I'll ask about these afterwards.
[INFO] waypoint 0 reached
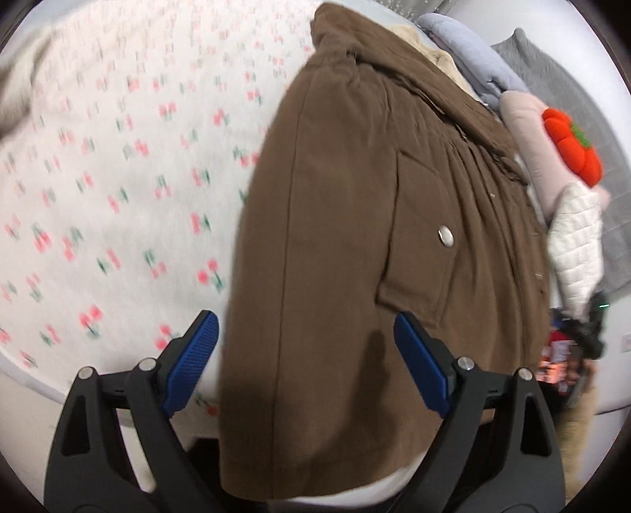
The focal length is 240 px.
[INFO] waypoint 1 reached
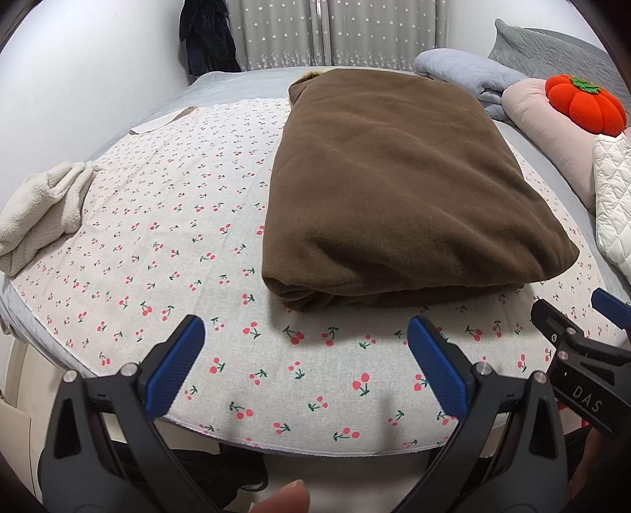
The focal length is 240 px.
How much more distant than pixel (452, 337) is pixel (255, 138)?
22.8 centimetres.
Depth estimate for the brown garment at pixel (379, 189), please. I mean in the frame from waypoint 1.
16.2 centimetres.
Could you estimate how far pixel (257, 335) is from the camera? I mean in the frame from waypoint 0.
10.4 centimetres.
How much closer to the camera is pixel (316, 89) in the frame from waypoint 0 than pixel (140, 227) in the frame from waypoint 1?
10.4 centimetres.
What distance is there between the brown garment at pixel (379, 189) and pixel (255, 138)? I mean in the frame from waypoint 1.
31.9 centimetres.
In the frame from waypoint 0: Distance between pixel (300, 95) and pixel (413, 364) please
19.1 centimetres.
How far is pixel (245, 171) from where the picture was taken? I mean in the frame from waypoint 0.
15.0 centimetres.
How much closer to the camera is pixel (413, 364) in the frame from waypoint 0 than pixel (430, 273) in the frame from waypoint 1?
5.9 centimetres.
